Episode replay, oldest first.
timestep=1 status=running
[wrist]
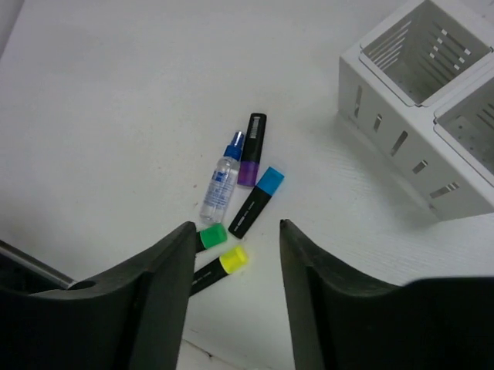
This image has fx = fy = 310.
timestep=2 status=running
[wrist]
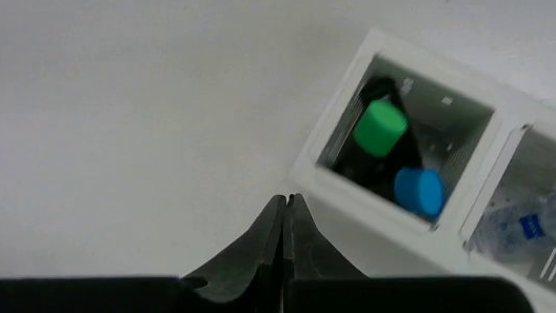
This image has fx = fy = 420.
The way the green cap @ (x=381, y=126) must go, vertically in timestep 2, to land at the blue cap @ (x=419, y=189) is down.
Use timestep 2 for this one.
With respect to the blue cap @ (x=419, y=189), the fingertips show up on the left side of the frame.
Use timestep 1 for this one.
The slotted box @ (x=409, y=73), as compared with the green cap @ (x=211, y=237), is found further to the right in the image.
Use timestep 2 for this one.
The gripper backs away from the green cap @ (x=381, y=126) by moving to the left.
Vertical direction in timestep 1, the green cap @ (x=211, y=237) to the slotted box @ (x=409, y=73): up.
